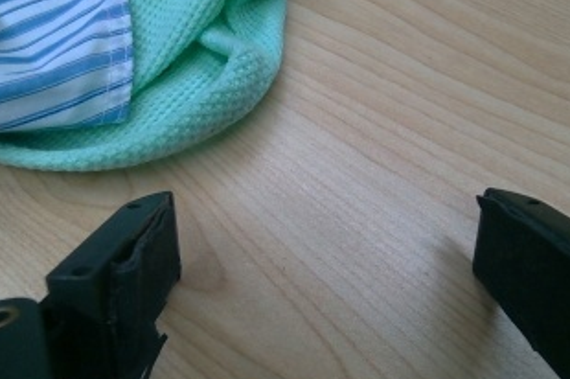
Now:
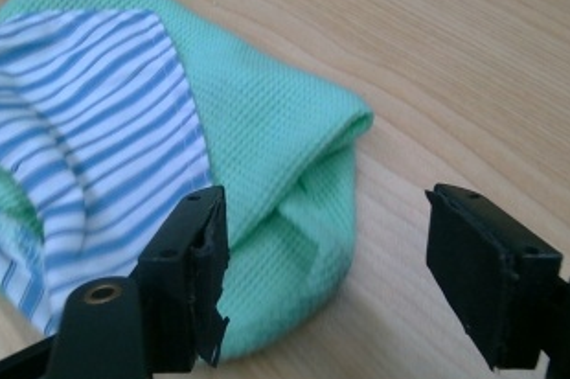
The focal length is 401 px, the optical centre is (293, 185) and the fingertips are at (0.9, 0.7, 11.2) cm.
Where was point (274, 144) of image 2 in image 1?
out of view
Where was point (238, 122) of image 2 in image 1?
out of view
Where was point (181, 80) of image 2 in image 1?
out of view
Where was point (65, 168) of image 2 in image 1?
out of view
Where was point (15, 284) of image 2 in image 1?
out of view
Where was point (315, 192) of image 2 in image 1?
[240, 29]
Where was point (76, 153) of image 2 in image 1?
out of view
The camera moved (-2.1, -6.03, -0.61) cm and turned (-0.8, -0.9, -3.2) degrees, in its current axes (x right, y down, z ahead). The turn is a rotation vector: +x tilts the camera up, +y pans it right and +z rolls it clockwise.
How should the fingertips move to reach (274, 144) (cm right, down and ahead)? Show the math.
Same point in image 1: out of view, so can't triangulate
Depth by eye ≈ 14.1 cm
Right of the camera = (x − centre x) × depth ÷ focal length = (274 − 293) × 14.1 ÷ 401 = -0.7 cm
Down from the camera = (y − centre y) × depth ÷ focal length = (144 − 185) × 14.1 ÷ 401 = -1.4 cm
From the fingertips = (right, down, depth) − fingertips = (-0.7, -1.4, 14.1) − (0.9, 0.7, 11.2) = (-1.6, -2.1, 2.9) cm
Would the fingertips close on that exact spot? no
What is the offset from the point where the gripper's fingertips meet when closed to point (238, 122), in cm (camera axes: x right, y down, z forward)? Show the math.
Same point in image 1: out of view, so can't triangulate
Depth by eye ≈ 14.6 cm
Right of the camera = (x − centre x) × depth ÷ focal length = (238 − 293) × 14.6 ÷ 401 = -2.0 cm
Down from the camera = (y − centre y) × depth ÷ focal length = (122 − 185) × 14.6 ÷ 401 = -2.3 cm
From the fingertips = (right, down, depth) − fingertips = (-2.0, -2.3, 14.6) − (0.9, 0.7, 11.2) = (-2.9, -3.0, 3.4) cm
Would the fingertips close on that exact spot? no
